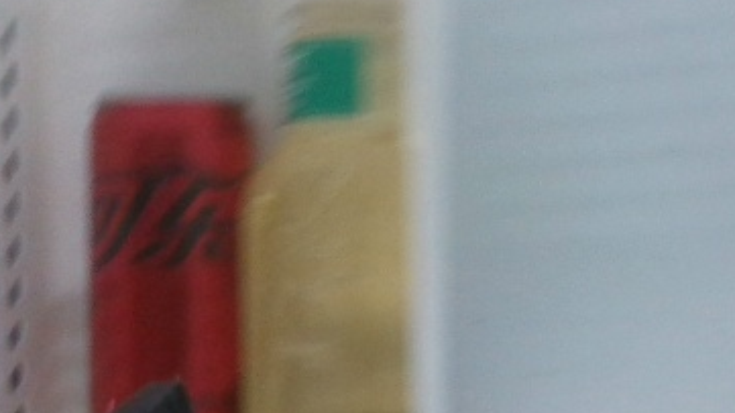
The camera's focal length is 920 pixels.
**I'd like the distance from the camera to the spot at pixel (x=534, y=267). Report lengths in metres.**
0.354

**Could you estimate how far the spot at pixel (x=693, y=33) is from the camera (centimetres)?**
34.9

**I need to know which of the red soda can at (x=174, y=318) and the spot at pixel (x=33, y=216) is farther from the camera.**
spot at pixel (x=33, y=216)

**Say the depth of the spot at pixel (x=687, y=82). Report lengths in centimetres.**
34.8

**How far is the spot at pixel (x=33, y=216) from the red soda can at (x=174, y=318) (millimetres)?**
94

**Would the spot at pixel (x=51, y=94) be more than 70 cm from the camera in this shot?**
No.

